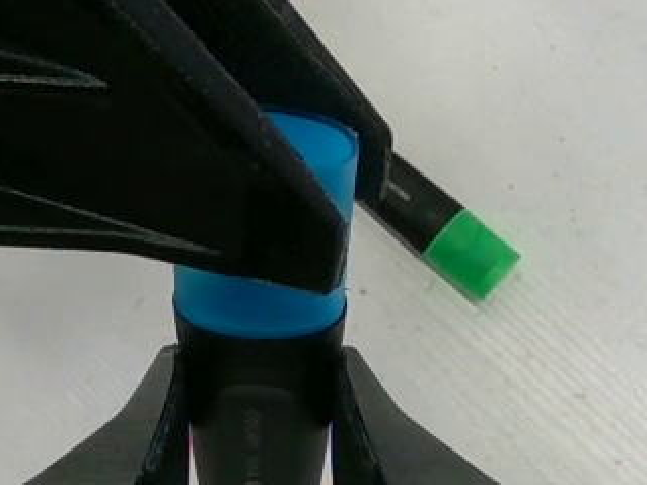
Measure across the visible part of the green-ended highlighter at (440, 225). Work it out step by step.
Real size ≈ 2.8 cm
Edges: (418, 253), (459, 203)
Size in the image = √((459 - 418)² + (253 - 203)²) = 65 px
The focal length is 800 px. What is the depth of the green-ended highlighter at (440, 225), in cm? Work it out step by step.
Depth = focal length · real size / size in the image = 800 · 2.8 / 65 = 34.5 cm
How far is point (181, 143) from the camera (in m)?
0.092
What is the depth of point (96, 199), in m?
0.100
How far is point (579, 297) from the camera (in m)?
0.342
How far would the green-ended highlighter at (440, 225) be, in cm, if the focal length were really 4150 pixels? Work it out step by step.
Depth = focal length · real size / size in the image = 4150 · 2.8 / 65 = 178.8 cm
